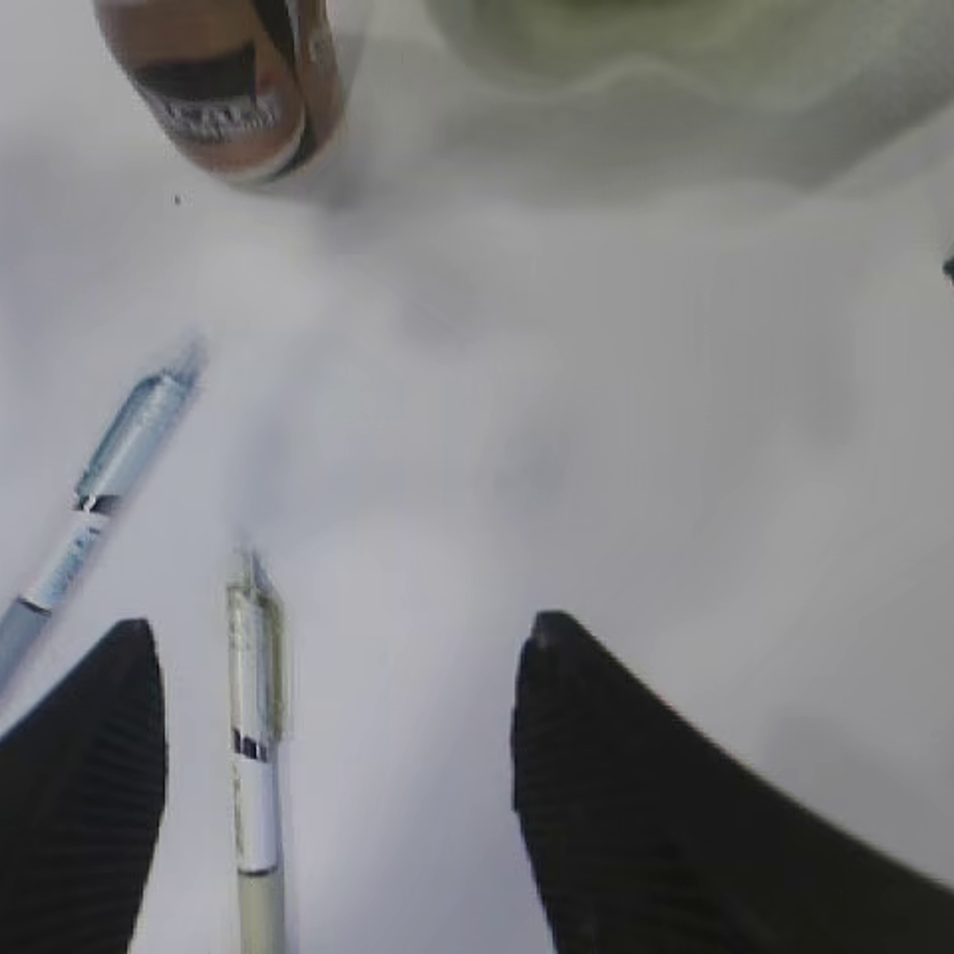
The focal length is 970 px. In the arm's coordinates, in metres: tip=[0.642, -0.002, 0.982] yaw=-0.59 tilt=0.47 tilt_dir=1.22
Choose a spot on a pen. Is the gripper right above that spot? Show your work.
Pen: at (154, 406)
Where the gripper would land: (391, 537)
Gap right in the picture ~ -0.075 m
Gap up in the picture ~ 0.041 m
Picture right, in the arm's axes = (cos(yaw), sin(yaw)) = (cos(-0.59), sin(-0.59)) = (0.831, -0.556)
Picture up, in the arm's axes = (-sin(yaw), cos(yaw)) = (0.556, 0.831)
Move = gap right * picture right + gap up * picture up = -0.075 * (0.831, -0.556) + 0.041 * (0.556, 0.831) = (-0.040, 0.076) m
New position = tip + move = (0.642, -0.002) + (-0.040, 0.076) = (0.602, 0.074) m
Length of the move = sqrt((-0.040)**2 + 0.076**2) = 0.086 m
Lined up (within 0.02 m)? 0.086 >= 0.02, so no
